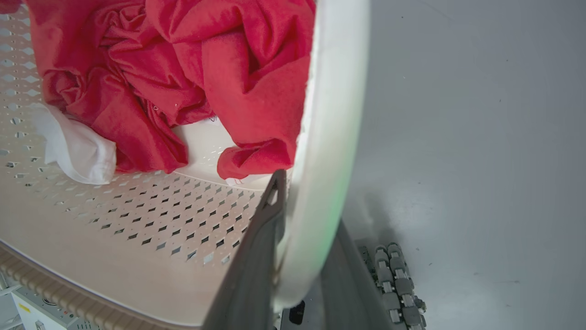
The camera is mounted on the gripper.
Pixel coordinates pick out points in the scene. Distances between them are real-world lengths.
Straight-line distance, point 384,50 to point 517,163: 27.5cm.
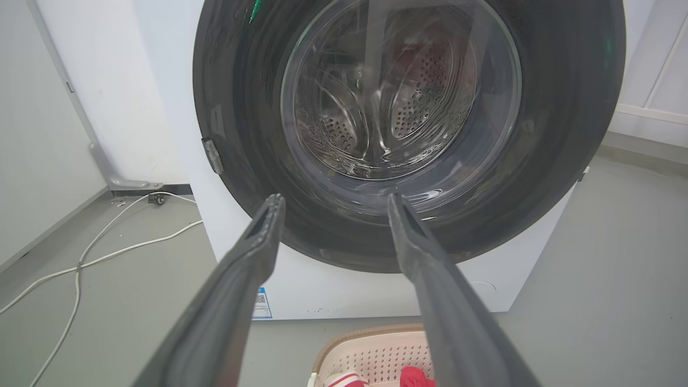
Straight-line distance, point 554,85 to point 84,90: 133.5cm.
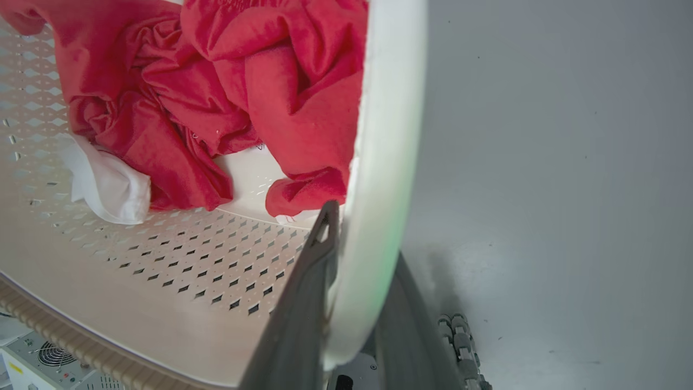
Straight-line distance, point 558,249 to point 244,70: 45.5cm.
